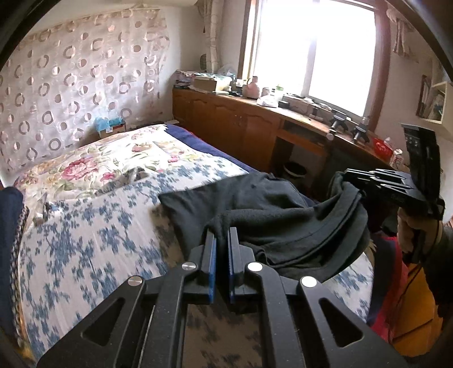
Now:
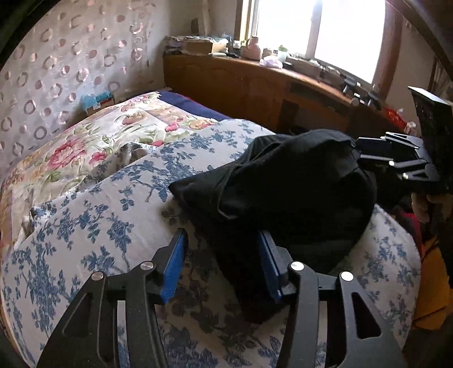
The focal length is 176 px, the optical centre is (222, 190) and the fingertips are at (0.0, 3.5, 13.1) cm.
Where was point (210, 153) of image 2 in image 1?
[189, 180]
